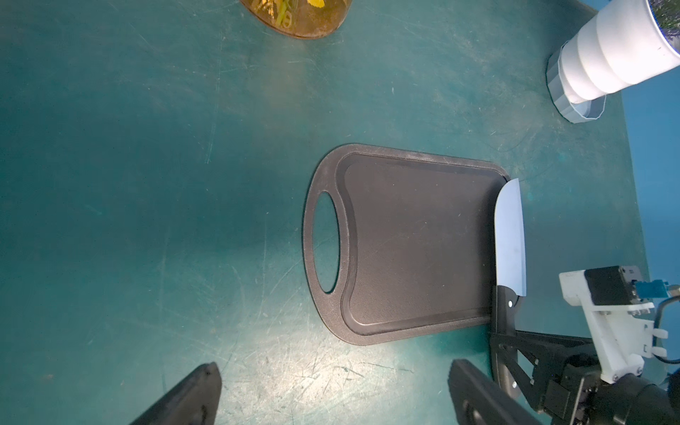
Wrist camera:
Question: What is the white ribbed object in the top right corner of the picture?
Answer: A plant pot

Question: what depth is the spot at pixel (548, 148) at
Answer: Roughly 38.7 centimeters.

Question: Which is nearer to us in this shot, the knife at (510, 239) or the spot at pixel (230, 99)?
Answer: That would be the spot at pixel (230, 99).

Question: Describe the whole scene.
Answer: A dark cutting board with a handle hole lies on a worn green tabletop, and a robot arm on the right holds a knife by its dark handle near the board's edge. A white ribbed pot stands in the top right corner, and part of a round container with something yellow in it shows at the top. Two dark gripper fingers poke in at the bottom of the view.

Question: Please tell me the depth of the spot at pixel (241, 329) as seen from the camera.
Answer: Roughly 21.4 centimeters.

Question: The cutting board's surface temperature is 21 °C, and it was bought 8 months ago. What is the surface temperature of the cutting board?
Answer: 21 °C

